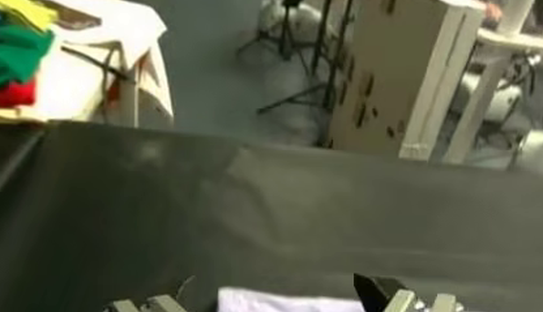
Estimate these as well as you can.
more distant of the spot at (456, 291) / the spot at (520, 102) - The spot at (520, 102)
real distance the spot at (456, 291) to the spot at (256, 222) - 0.19 m
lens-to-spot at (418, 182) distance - 0.51 m
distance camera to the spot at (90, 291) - 0.30 m
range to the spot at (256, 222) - 0.40 m
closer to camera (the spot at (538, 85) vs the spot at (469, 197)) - The spot at (469, 197)
